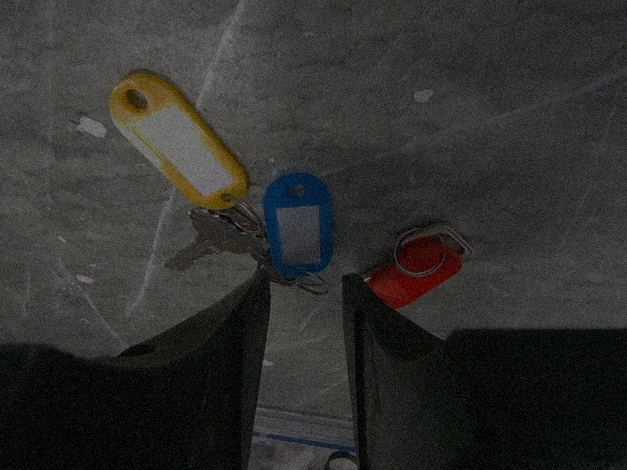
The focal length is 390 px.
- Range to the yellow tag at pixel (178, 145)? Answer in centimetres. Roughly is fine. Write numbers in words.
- eleven centimetres
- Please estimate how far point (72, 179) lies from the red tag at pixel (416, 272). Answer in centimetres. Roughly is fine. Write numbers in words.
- thirteen centimetres
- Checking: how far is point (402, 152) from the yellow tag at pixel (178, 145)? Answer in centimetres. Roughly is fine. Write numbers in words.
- seven centimetres
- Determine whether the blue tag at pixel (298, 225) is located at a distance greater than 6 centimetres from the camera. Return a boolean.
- true
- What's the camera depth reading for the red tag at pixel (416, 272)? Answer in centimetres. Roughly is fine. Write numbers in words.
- fourteen centimetres
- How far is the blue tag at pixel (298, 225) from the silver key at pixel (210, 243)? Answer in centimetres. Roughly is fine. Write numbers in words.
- four centimetres
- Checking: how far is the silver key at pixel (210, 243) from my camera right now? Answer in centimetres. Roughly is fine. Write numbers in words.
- fifteen centimetres
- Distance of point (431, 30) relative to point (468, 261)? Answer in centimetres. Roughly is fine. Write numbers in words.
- nine centimetres
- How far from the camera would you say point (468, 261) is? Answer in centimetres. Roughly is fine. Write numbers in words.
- fourteen centimetres
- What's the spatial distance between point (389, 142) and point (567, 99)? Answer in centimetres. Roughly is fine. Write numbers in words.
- five centimetres
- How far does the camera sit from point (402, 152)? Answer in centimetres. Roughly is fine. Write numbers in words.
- eleven centimetres
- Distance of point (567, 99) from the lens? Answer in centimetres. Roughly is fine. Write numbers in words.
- ten centimetres
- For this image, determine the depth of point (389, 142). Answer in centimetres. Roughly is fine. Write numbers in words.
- eleven centimetres
